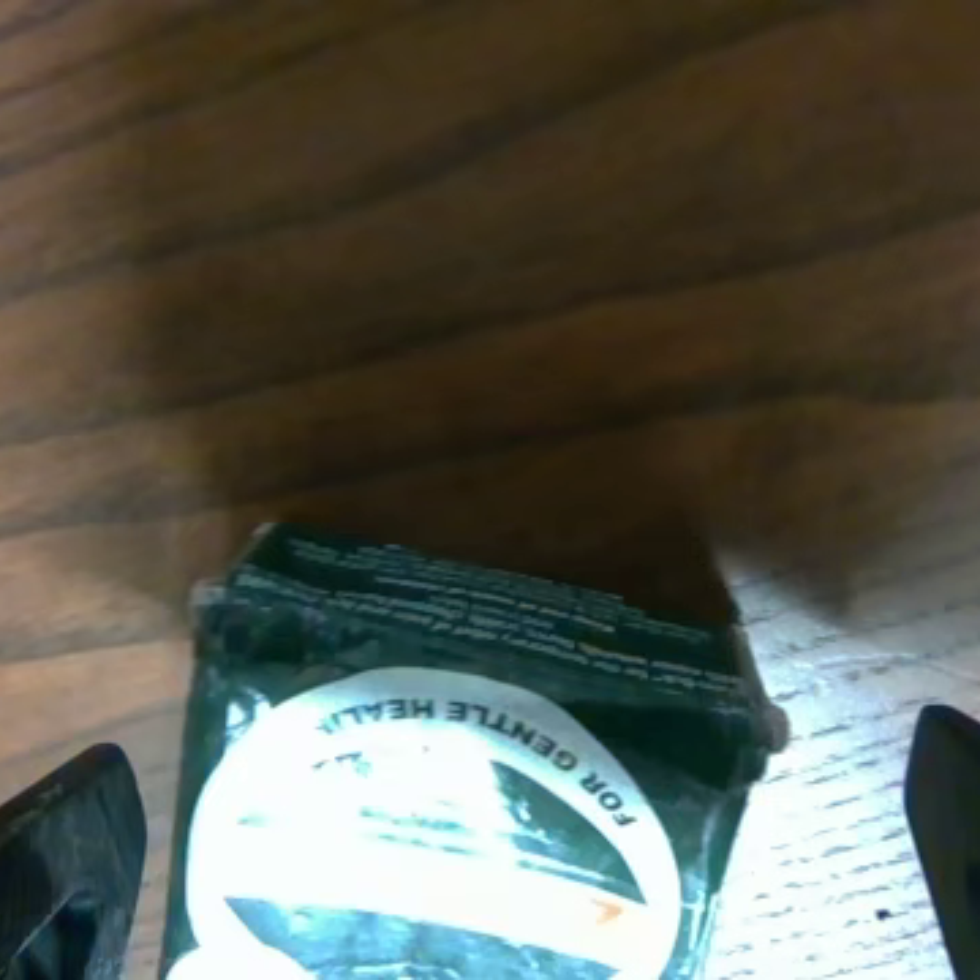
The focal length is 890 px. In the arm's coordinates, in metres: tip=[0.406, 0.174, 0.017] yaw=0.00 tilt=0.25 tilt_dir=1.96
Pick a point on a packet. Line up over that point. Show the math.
Packet: at (475, 739)
Spot straight below the gripper: (499, 810)
Gap right in the picture: about -0.002 m
Gap up in the picture: about 0.010 m
Picture right, in the arm's axes = (cos(yaw), sin(yaw)) = (cos(0.00), sin(0.00)) = (1.000, 0.000)
Picture up, in the arm's axes = (-sin(yaw), cos(yaw)) = (0.000, 1.000)
Move = gap right * picture right + gap up * picture up = -0.002 * (1.000, 0.000) + 0.010 * (0.000, 1.000) = (-0.002, 0.010) m
New position = tip + move = (0.406, 0.174) + (-0.002, 0.010) = (0.404, 0.184) m
Distance to move = sqrt((-0.002)^2 + 0.010^2) = 0.010 m
Lined up to begin with (within 0.02 m)? 0.010 < 0.02, so yes
